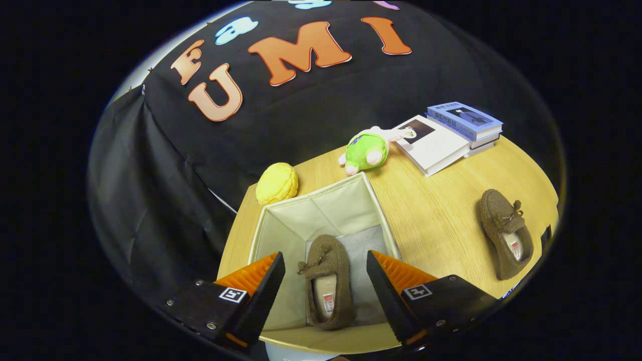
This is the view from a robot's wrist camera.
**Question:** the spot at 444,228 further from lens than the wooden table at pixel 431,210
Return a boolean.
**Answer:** false

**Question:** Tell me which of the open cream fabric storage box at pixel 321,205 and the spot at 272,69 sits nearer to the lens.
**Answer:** the open cream fabric storage box at pixel 321,205

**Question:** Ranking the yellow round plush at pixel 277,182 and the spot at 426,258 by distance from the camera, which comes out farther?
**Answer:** the yellow round plush at pixel 277,182

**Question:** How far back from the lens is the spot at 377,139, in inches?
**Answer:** 15.5 in

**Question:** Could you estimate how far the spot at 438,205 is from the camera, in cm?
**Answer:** 29.5 cm

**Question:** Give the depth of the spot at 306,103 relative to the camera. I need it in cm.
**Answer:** 58.1 cm

